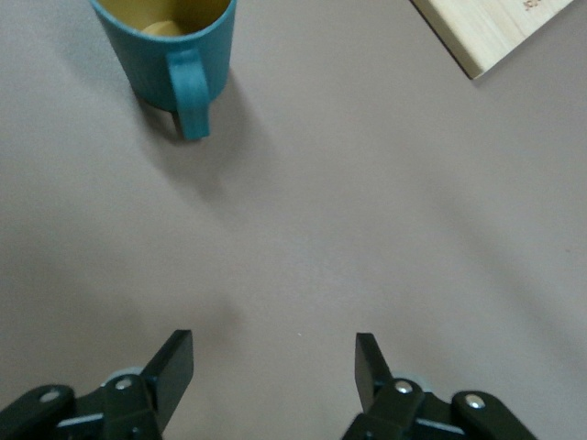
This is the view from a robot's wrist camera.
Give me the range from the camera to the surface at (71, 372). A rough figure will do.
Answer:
23 cm
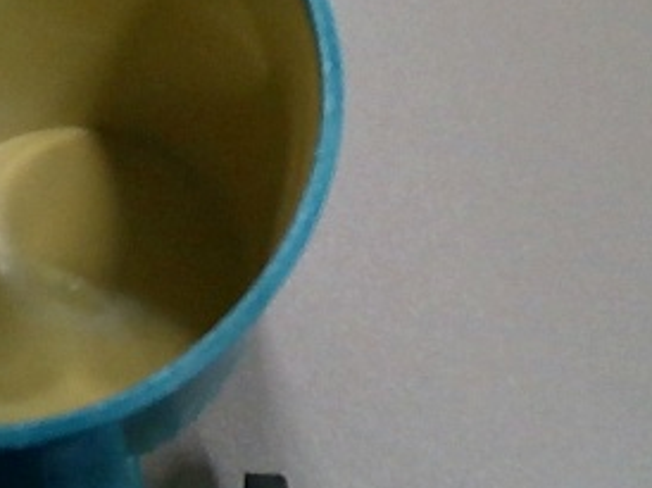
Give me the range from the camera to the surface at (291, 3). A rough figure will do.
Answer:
12 cm
